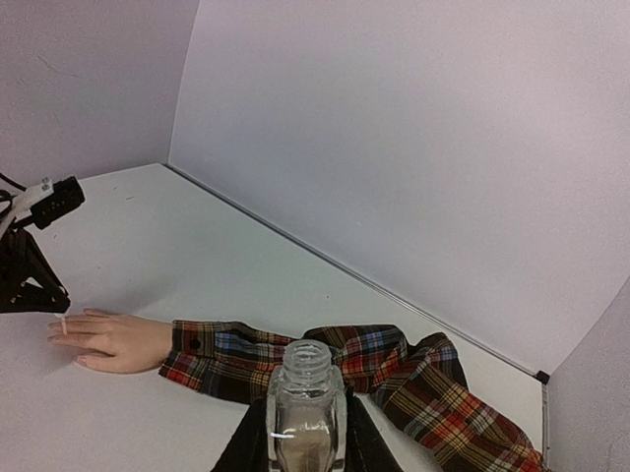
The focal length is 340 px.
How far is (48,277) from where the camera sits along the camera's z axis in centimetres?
25.5

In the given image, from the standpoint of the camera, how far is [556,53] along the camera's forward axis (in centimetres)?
41.0

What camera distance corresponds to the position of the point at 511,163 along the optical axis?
0.51 meters

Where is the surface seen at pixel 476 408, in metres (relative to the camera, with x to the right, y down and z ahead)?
(0.202, 0.206, 0.337)

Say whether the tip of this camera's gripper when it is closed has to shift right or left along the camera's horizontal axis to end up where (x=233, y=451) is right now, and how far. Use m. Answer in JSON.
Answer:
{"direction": "left", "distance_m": 0.019}

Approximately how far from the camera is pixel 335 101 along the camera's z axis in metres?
0.65

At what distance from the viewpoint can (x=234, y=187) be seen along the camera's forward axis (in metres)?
0.85

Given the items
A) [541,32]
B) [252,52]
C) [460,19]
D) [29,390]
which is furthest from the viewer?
[252,52]

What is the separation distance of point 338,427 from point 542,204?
599 mm

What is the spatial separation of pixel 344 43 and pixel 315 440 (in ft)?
2.28

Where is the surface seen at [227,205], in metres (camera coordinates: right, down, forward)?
(-0.195, -0.077, 0.810)

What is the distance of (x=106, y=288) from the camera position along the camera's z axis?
45.3cm

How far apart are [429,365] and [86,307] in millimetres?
474

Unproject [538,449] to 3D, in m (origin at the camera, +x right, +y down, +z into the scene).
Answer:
(0.375, 0.346, 0.385)

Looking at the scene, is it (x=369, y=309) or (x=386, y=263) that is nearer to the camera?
(x=369, y=309)

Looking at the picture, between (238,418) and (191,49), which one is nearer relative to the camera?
(238,418)

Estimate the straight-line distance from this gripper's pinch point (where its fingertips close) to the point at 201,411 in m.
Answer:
0.32

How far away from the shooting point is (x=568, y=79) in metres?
0.41

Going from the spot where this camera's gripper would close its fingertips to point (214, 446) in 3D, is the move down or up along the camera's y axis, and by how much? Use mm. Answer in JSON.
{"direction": "down", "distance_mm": 177}

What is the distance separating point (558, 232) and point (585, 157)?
14.3cm

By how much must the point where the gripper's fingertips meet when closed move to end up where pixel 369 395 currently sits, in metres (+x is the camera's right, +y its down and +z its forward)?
(0.083, 0.169, 0.336)

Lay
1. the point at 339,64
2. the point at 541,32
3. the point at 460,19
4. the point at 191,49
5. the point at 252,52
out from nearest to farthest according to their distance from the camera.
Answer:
the point at 541,32, the point at 460,19, the point at 339,64, the point at 252,52, the point at 191,49

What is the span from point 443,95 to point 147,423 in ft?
2.19

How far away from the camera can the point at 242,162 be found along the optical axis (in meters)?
0.82

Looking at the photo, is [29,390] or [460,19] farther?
[460,19]

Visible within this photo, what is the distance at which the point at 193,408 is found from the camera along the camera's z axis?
0.34 m

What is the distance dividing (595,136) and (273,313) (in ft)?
2.06
